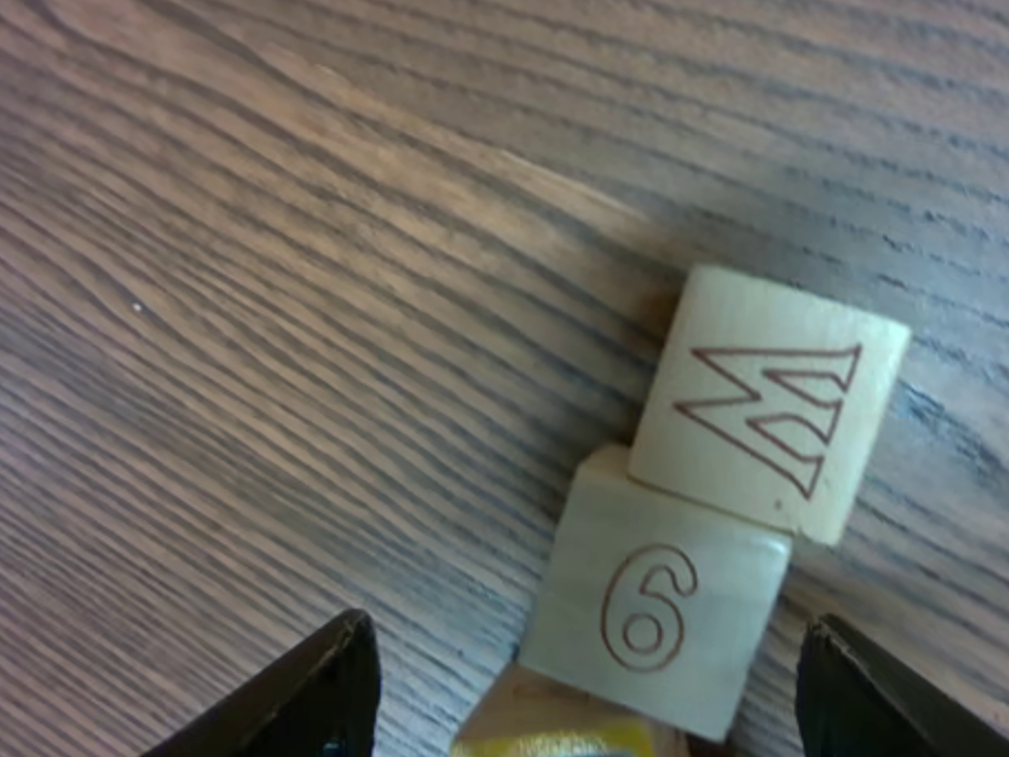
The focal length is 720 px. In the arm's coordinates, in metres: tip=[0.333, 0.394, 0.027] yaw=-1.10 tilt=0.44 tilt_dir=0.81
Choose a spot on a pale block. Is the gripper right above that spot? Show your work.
Pale block: pixel (779, 361)
Where the gripper would land: (585, 646)
Gap right in the picture ≈ 0.025 m
Gap up in the picture ≈ 0.038 m
Picture right, in the arm's axes = (cos(yaw), sin(yaw)) = (cos(-1.10), sin(-1.10)) = (0.454, -0.891)
Picture up, in the arm's axes = (-sin(yaw), cos(yaw)) = (0.891, 0.454)
Move = gap right · picture right + gap up · picture up = 0.025 · (0.454, -0.891) + 0.038 · (0.891, 0.454) = (0.045, -0.005) m
New position = tip + move = (0.333, 0.394) + (0.045, -0.005) = (0.378, 0.389) m
Length of the move = √(0.045² + (-0.005)²) = 0.045 m
Lined up (within 0.02 m)? 0.045 ≥ 0.02, so no
